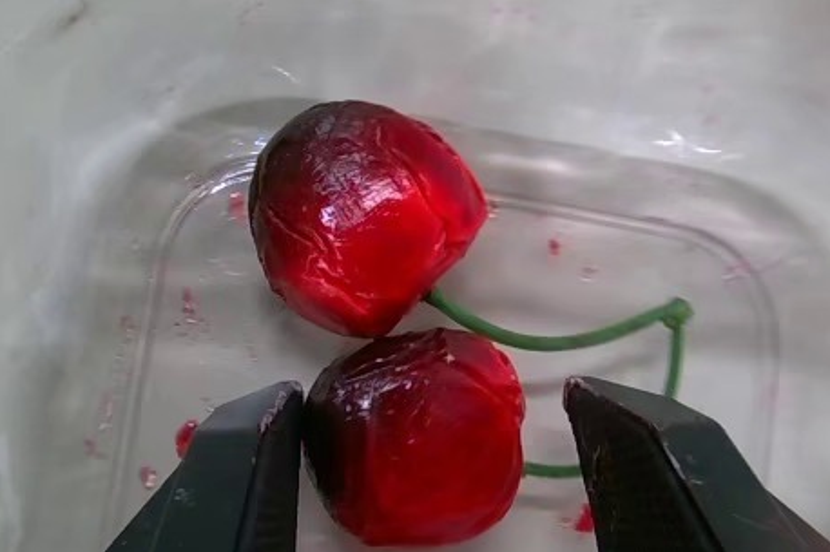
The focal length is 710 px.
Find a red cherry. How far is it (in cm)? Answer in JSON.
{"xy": [366, 207], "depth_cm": 9.0}
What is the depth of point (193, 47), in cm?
11.3
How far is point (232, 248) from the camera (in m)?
0.114
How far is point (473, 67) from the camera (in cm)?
11.3
